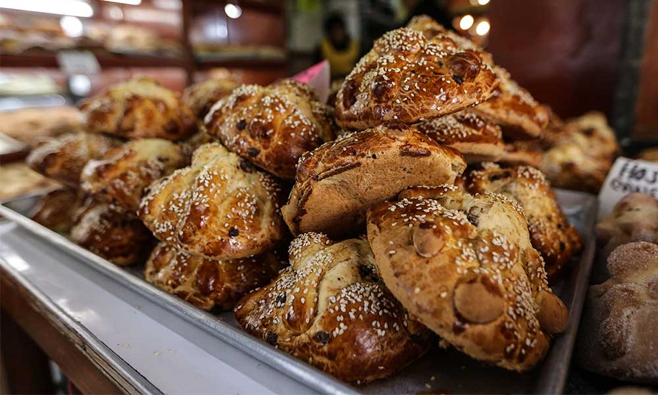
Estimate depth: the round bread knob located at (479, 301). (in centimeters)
33.0 centimeters

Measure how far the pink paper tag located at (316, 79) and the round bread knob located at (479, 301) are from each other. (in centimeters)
33.8 centimeters

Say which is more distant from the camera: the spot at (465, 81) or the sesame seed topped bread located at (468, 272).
the spot at (465, 81)

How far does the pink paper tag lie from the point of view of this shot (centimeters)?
59.4 centimeters

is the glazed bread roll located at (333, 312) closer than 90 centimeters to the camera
yes

